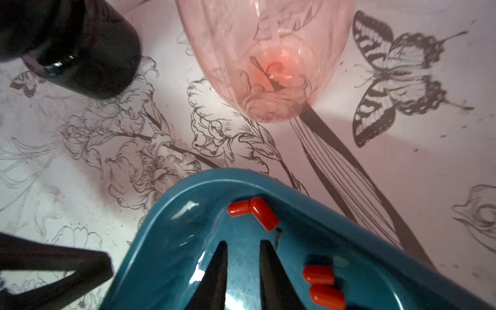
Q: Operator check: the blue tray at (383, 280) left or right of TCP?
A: Right
